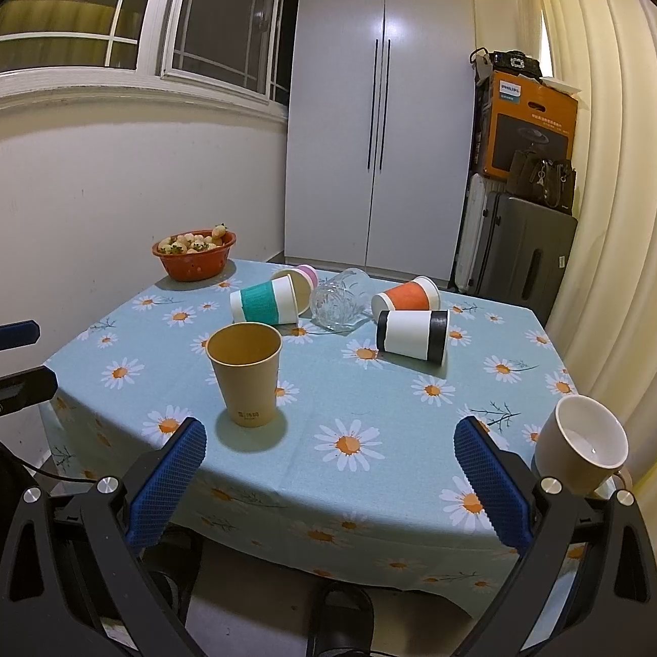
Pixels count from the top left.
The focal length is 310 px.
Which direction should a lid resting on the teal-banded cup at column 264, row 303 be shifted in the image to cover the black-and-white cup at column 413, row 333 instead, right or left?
right
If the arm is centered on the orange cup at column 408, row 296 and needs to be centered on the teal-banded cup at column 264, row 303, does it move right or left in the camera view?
left
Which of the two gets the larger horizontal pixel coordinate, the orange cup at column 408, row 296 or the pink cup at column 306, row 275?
the orange cup
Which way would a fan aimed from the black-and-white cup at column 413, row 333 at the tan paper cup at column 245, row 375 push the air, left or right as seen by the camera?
left
